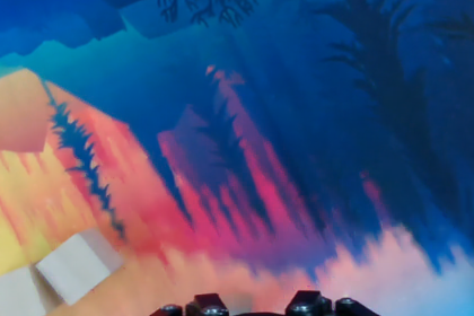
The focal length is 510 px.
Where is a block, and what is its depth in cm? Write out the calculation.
Location: (84, 261)
Edges: (63, 243), (96, 284)
Span in pixels = √((96 − 63)² + (284 − 243)²) = 53 px
Physical span ≈ 3.0 cm
Distance from the camera = focal length × physical span ÷ span in pixels = 510 × 3.0 ÷ 53 = 28.9 cm
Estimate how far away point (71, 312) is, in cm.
32.2
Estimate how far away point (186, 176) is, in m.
0.319
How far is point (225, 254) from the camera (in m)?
0.320
